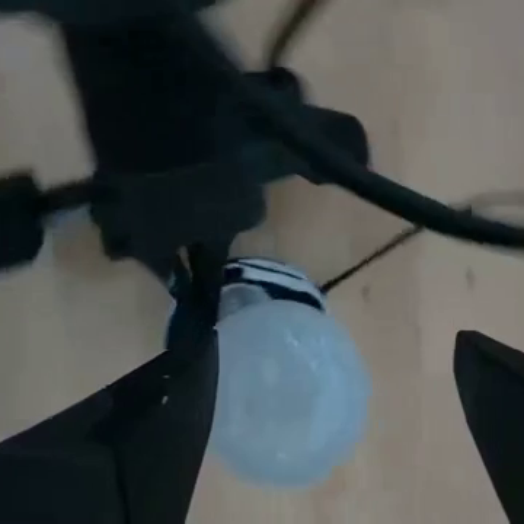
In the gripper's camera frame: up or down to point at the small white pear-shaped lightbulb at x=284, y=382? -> Down
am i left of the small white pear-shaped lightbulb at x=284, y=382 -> Nope
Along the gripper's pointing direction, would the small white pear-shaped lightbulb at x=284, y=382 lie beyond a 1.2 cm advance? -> Yep
